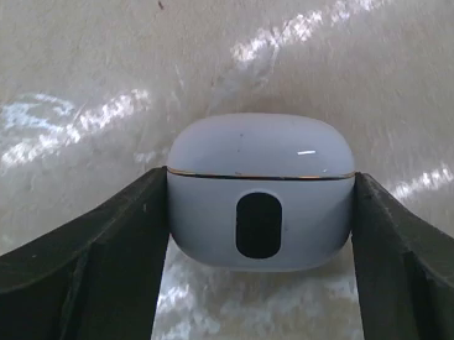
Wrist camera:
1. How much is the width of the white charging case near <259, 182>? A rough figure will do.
approx. 50 millimeters
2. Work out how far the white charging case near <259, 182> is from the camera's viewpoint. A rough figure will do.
approx. 127 millimeters
